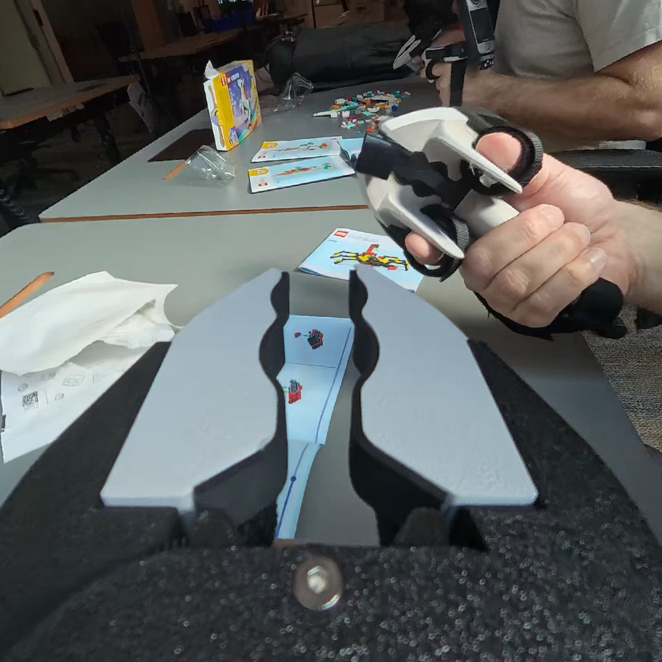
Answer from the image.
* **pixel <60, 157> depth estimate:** 341 centimeters
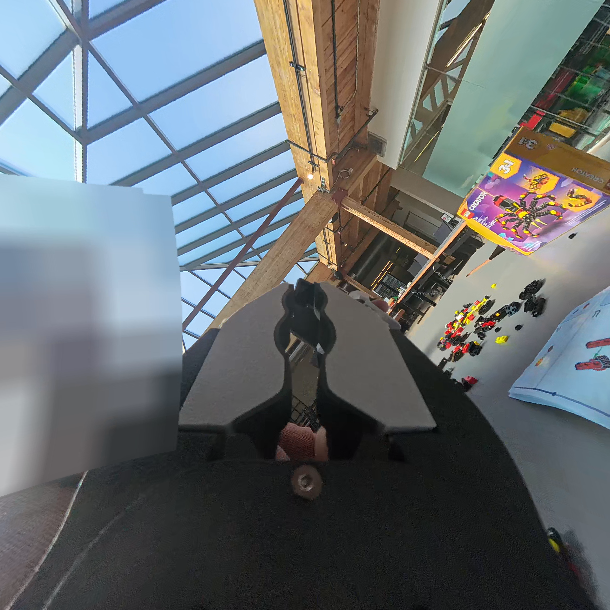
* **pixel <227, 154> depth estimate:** 469 centimeters
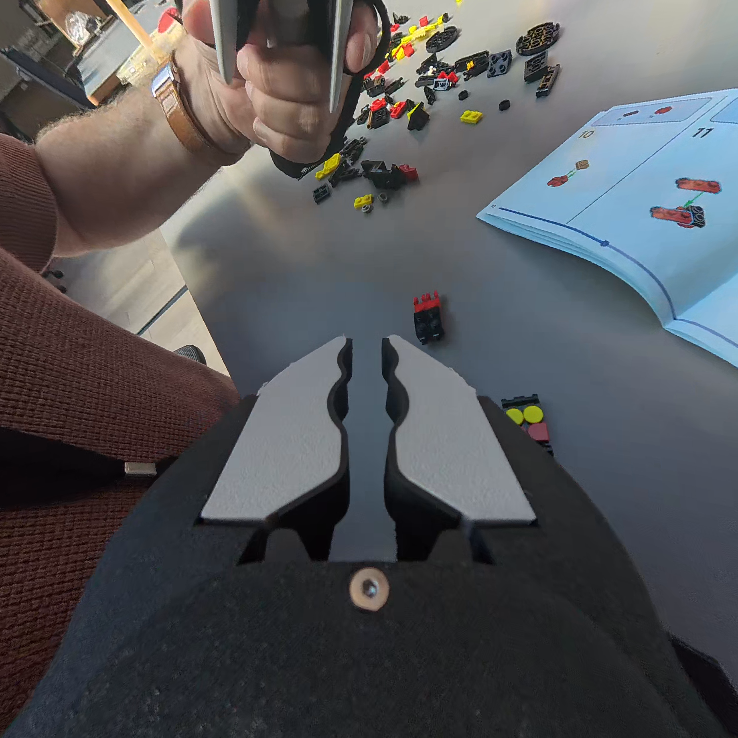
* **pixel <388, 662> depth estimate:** 4 centimeters
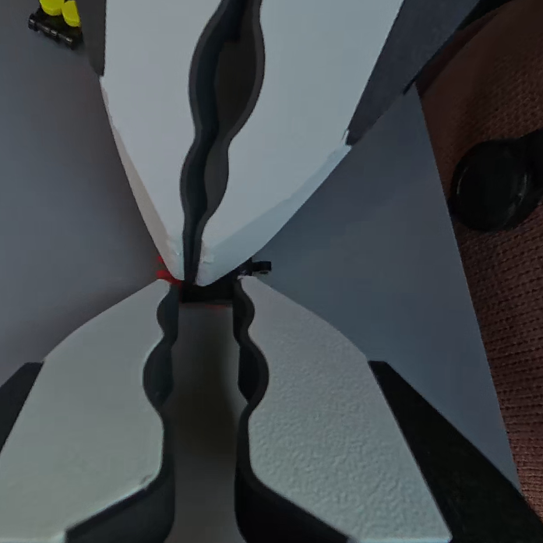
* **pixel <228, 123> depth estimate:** 17 centimeters
